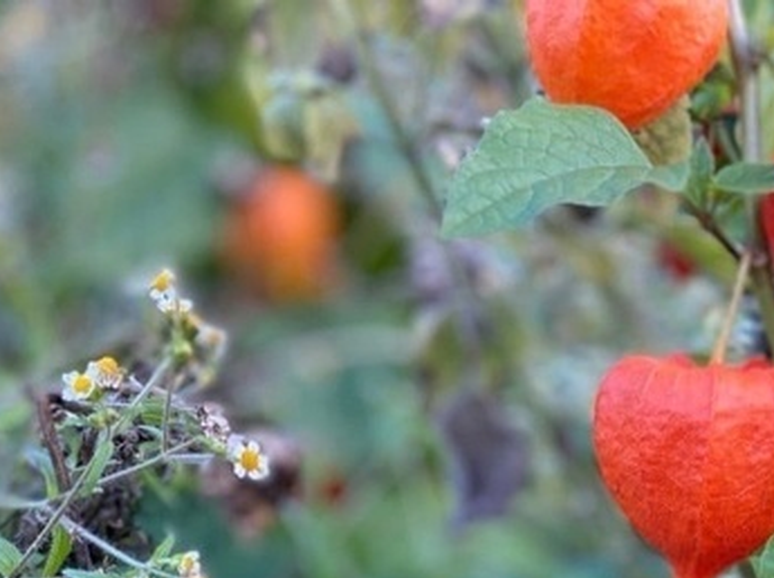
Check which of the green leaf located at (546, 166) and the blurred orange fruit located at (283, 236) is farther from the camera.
The blurred orange fruit
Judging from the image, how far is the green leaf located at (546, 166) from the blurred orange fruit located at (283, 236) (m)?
0.549 metres
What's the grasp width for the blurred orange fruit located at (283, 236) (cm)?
4.6 centimetres
